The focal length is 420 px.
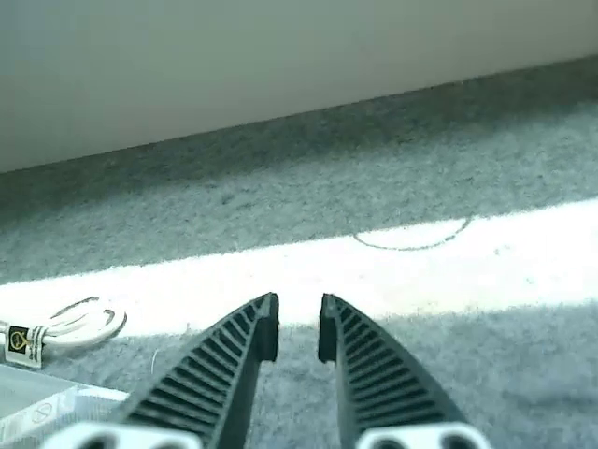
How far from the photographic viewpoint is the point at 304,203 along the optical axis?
324mm

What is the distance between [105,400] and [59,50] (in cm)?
36.4

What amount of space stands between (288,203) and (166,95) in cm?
21.2

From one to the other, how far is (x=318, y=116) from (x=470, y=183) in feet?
0.616

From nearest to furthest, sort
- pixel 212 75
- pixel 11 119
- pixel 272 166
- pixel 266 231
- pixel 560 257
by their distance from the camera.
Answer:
pixel 560 257
pixel 266 231
pixel 272 166
pixel 212 75
pixel 11 119

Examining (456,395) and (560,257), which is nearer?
(456,395)

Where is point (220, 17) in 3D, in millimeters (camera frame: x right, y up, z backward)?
(-82, 190, -388)

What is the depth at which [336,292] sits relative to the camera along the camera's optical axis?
251 millimetres

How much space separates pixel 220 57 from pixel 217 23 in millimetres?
31

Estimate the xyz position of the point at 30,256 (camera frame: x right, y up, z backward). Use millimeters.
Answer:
(-240, -27, -363)

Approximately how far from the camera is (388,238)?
274mm

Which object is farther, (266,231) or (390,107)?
(390,107)

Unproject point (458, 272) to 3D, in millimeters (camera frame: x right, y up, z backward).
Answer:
(84, -27, -240)

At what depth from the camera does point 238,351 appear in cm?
10.5

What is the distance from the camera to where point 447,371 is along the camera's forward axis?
0.200 metres

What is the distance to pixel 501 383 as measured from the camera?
0.189 meters

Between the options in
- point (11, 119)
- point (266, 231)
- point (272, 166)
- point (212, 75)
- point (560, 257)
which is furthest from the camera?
point (11, 119)

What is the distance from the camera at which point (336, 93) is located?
42.9 cm

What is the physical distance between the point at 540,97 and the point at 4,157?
58.4 cm

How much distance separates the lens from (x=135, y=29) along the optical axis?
40.0 cm

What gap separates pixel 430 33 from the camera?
0.389m
